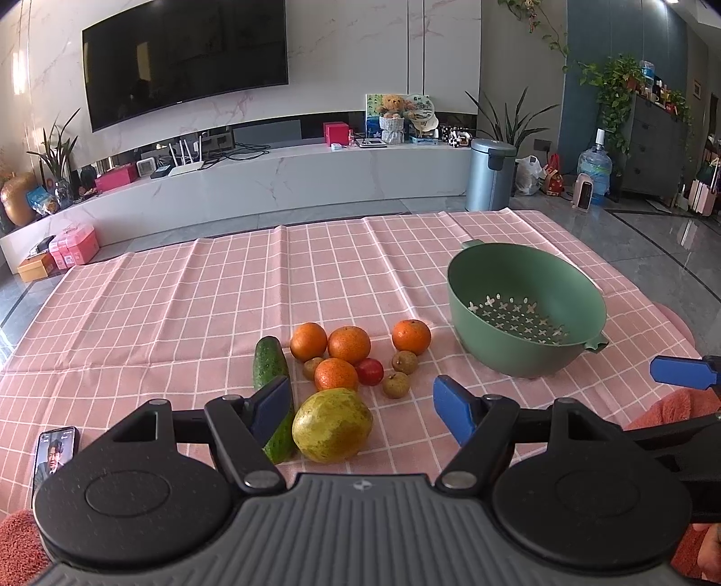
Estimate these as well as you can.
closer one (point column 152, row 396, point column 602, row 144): point column 152, row 396
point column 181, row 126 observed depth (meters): 1.55
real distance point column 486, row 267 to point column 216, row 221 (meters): 1.65
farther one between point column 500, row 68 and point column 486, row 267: point column 500, row 68
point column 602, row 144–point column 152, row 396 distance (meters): 2.76
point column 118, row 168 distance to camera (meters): 1.52
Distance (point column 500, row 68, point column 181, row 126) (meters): 2.03
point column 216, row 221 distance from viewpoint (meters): 1.70
